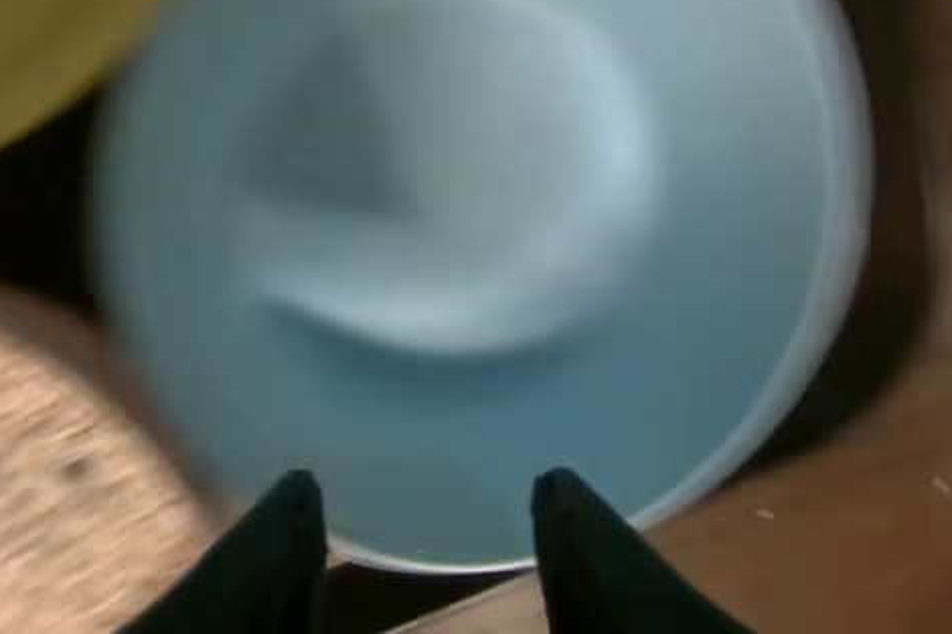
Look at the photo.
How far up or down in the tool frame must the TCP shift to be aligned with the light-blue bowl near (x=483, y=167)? Up by 3.0 centimetres
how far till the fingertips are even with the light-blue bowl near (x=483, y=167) 6.7 centimetres
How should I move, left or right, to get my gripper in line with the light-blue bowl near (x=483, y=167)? Right
